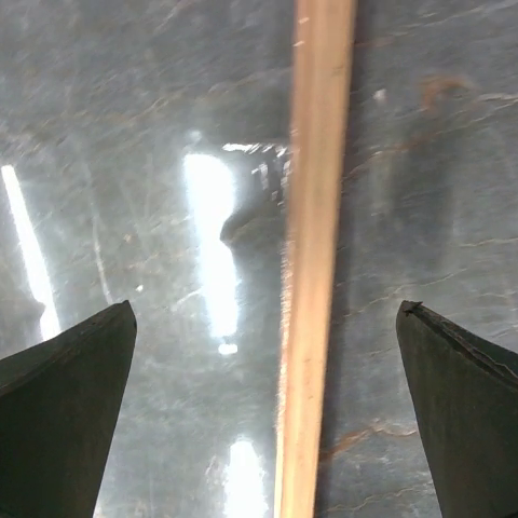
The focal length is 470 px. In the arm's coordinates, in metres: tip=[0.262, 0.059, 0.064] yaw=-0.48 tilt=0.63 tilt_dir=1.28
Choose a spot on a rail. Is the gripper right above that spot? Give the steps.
Rail: at (314, 216)
Spot straight below the gripper: (284, 264)
Offset right in the picture ≈ 0.013 m
Offset up in the picture ≈ 0.024 m
Picture right, in the arm's axes = (cos(yaw), sin(yaw)) = (cos(-0.48), sin(-0.48)) = (0.887, -0.462)
Picture up, in the arm's axes = (-sin(yaw), cos(yaw)) = (0.462, 0.887)
Move = offset right · picture right + offset up · picture up = 0.013 · (0.887, -0.462) + 0.024 · (0.462, 0.887) = (0.023, 0.015) m
Target = tip + move = (0.262, 0.059) + (0.023, 0.015) = (0.285, 0.074) m
Distance to move = √(0.023² + 0.015²) = 0.027 m
Lined up (within 0.02 m)? 0.027 ≥ 0.02, so no
